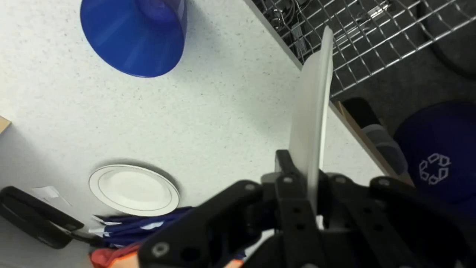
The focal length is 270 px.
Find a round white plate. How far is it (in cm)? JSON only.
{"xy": [134, 190], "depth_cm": 50.5}
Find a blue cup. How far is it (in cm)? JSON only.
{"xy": [134, 29], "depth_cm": 26.2}
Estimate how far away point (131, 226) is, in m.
0.57
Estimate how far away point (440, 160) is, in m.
1.18
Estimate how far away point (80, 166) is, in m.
0.47
